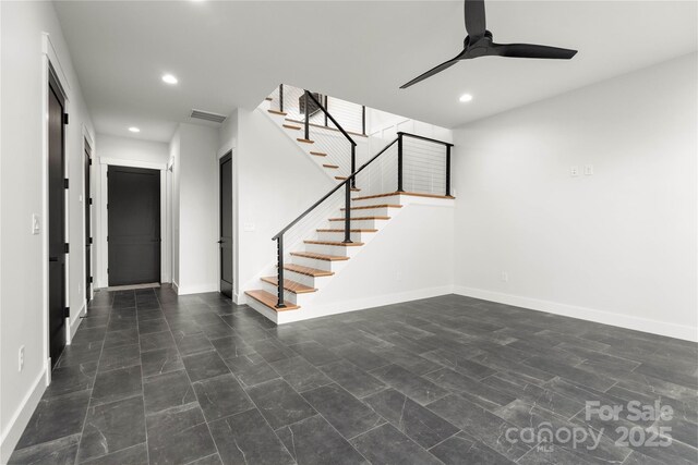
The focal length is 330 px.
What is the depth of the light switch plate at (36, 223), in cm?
202.5
